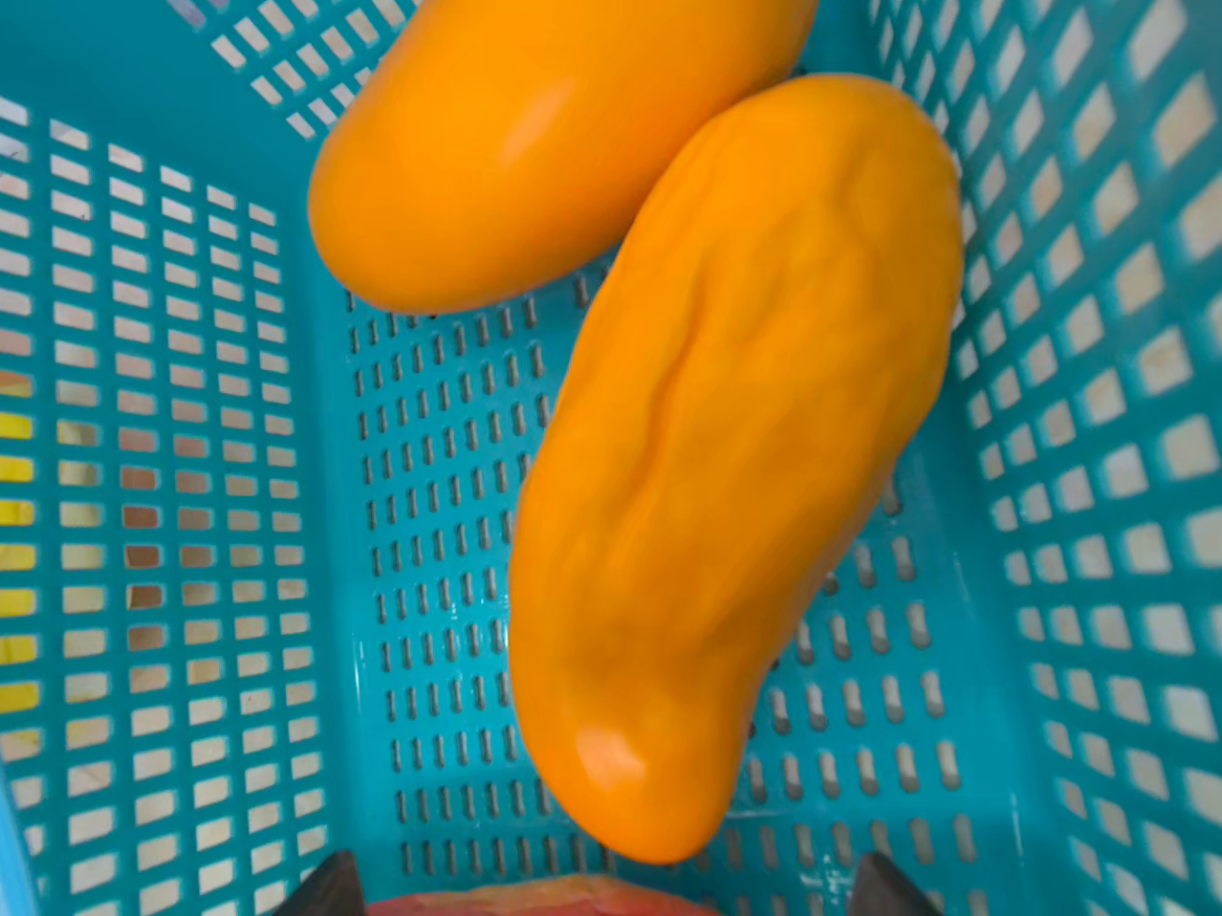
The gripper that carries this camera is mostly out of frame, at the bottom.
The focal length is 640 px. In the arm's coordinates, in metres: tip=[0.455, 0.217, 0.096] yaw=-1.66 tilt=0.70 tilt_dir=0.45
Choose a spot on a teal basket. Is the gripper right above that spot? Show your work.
Teal basket: at (1145, 455)
Going straight down, the gripper lands at: (697, 823)
Gap right in the image ≈ 0.075 m
Gap up in the image ≈ 0.063 m
Image right, in the arm's axes = (cos(yaw), sin(yaw)) = (cos(-1.66), sin(-1.66)) = (-0.089, -0.996)
Image up, in the arm's axes = (-sin(yaw), cos(yaw)) = (0.996, -0.089)
Move = gap right × image right + gap up × image up = 0.075 × (-0.089, -0.996) + 0.063 × (0.996, -0.089) = (0.056, -0.080) m
New position = tip + move = (0.455, 0.217) + (0.056, -0.080) = (0.511, 0.137) m
Length of the move = √(0.056² + (-0.080)²) = 0.098 m
Lined up (within 0.02 m)? 0.098 ≥ 0.02, so no
